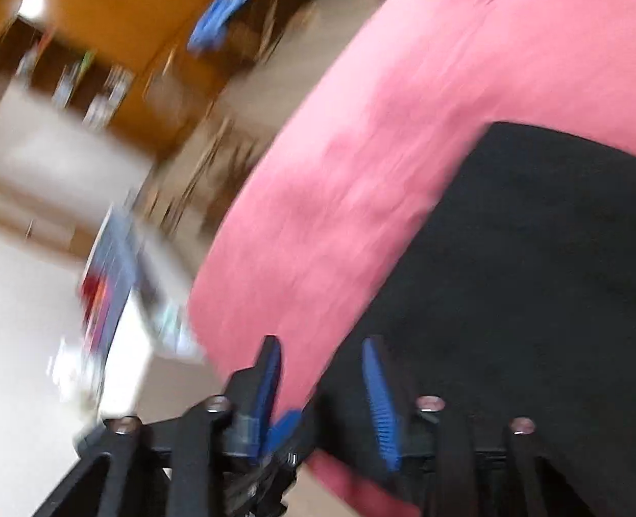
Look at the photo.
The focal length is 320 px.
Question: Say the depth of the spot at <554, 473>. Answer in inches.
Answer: 1.9 in

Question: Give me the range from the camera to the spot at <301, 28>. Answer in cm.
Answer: 183.7 cm

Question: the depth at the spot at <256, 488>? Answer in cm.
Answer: 12.8 cm

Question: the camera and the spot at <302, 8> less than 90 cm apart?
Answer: no

